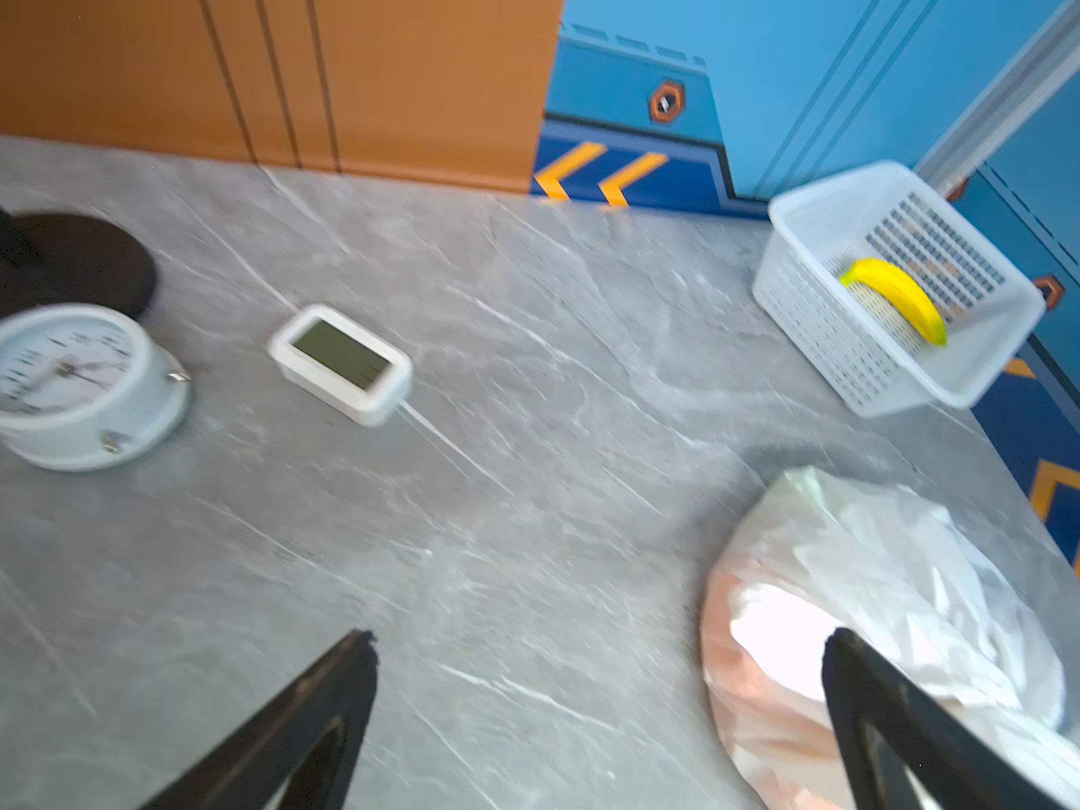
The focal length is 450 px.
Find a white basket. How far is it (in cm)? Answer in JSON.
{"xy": [871, 212], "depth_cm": 67.1}
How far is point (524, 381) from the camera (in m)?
0.403
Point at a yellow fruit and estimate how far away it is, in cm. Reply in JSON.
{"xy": [875, 274], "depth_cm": 62.3}
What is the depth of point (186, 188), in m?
0.392
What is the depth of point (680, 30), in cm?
44.9
